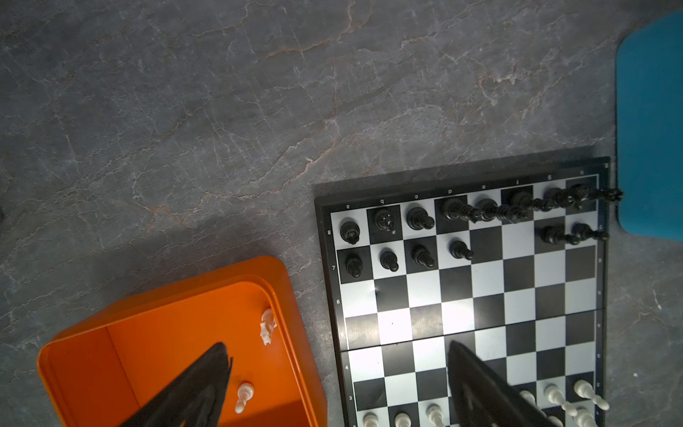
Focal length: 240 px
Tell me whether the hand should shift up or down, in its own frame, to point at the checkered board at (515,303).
down

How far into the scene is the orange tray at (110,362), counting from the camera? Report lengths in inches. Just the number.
9.0

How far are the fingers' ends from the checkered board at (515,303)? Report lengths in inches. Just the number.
9.0

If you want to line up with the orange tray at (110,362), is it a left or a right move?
left

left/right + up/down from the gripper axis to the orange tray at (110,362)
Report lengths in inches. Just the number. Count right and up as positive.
-8.6, -5.2

